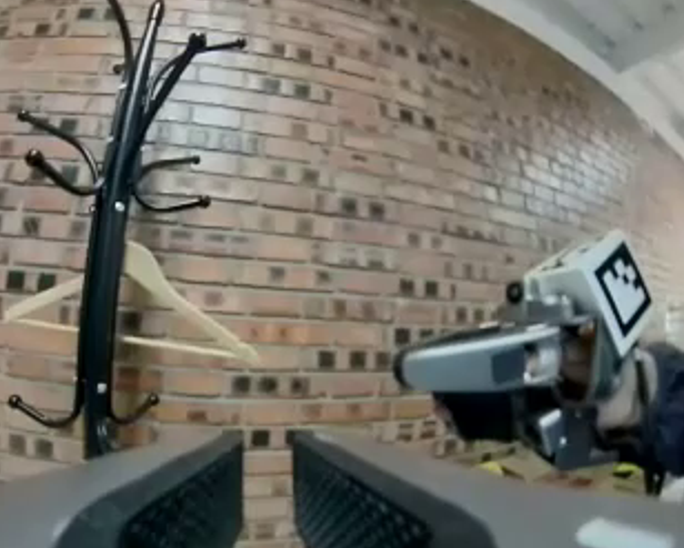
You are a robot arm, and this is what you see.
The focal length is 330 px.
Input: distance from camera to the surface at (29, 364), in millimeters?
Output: about 493 mm
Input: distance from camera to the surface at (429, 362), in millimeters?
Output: about 213 mm
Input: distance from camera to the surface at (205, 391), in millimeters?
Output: about 613 mm
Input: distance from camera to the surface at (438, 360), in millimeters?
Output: about 213 mm
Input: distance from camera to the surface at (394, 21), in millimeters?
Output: about 923 mm
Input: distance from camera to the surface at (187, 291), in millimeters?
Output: about 614 mm
